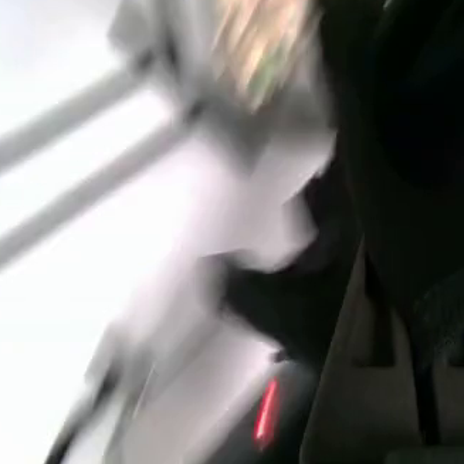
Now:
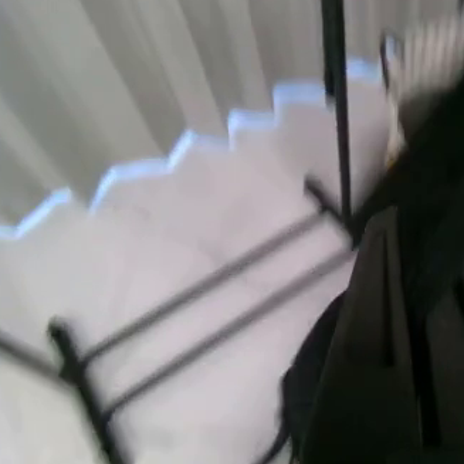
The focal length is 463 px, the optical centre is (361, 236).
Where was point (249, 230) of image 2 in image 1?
[36, 85]
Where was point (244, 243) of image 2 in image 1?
[31, 105]
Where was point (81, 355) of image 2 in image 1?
out of view
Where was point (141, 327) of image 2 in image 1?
out of view
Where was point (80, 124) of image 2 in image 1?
out of view
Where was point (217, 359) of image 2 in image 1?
[8, 275]
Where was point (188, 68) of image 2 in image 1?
out of view
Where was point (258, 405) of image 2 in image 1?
[79, 330]
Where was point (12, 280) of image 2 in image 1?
out of view
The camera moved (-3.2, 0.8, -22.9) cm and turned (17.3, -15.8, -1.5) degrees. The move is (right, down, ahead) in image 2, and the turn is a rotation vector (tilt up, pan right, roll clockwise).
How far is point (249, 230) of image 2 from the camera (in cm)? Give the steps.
Match in image 1: (36, 85)
Lens distortion: too large to triangulate
Depth by eye ≈ 124.3 cm
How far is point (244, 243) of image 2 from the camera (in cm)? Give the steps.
Match in image 1: (31, 105)
Lens distortion: too large to triangulate
Depth by eye ≈ 121.8 cm
